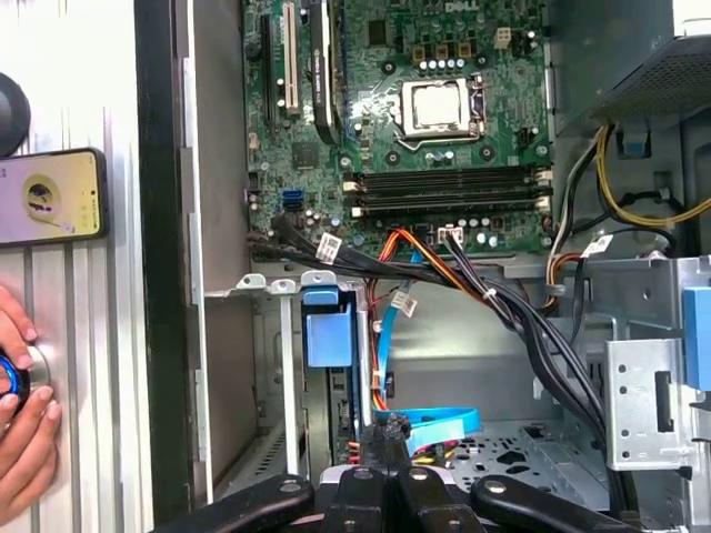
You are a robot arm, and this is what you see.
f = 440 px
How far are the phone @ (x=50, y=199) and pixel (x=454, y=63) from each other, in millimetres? Roughly 364 millimetres in a straight line.
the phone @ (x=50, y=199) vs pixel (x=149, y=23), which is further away That's the phone @ (x=50, y=199).
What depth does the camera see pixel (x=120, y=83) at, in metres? The depth is 0.390 metres.
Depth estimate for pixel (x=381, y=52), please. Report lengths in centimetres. The depth is 35.8 centimetres.
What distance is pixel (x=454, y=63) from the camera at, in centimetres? Close to 35.2 centimetres.
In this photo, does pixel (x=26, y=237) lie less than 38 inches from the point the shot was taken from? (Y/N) Y
